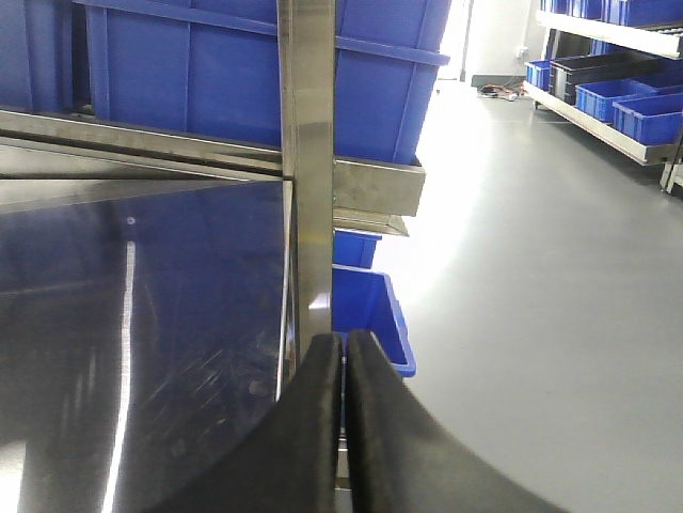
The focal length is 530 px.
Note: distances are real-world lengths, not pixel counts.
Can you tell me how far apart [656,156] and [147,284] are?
3.067 metres

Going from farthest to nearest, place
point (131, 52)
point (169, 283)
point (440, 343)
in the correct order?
point (440, 343)
point (131, 52)
point (169, 283)

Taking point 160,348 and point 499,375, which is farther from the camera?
point 499,375

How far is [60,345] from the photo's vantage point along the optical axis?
0.356 m

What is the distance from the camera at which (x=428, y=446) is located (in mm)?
74

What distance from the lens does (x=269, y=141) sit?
744mm

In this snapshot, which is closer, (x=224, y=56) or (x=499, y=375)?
(x=224, y=56)

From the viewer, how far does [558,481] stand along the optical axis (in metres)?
1.213

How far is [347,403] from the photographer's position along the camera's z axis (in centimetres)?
10.5

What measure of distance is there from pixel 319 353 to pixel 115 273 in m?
0.389

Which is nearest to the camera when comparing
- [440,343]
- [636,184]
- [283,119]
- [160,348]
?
[160,348]

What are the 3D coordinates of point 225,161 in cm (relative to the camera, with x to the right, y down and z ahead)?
(-15.2, -10.2, 69.5)

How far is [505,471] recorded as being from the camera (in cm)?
124.1

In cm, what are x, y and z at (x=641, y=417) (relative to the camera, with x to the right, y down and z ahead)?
(78.6, 46.7, 140.1)

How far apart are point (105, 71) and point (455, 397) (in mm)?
1183

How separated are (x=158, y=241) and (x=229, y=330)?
16.9cm

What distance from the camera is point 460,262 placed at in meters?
2.150

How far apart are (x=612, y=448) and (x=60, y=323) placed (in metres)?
1.342

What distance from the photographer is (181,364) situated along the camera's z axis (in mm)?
343

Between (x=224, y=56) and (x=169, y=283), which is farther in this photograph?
(x=224, y=56)

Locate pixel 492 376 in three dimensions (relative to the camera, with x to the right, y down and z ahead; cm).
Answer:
(43.5, 39.8, 153.8)

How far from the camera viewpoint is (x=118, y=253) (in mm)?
479

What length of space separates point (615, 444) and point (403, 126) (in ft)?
3.450
